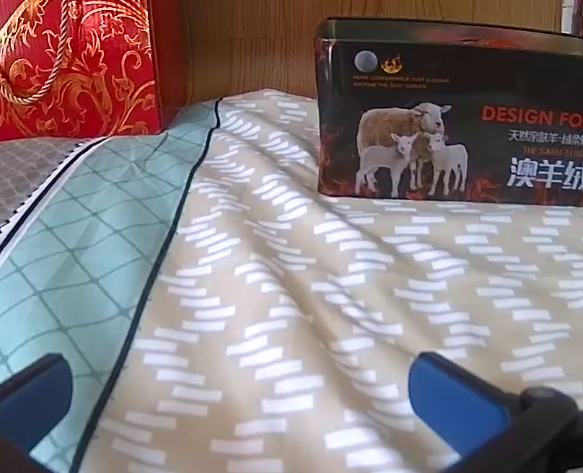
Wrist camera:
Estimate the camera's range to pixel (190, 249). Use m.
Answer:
0.241 m
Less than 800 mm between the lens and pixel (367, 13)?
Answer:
Yes
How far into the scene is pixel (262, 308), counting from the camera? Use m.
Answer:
0.194 m
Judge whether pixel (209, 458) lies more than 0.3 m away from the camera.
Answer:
No
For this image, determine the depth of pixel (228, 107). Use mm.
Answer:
400 mm
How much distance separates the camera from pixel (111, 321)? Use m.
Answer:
0.191 m
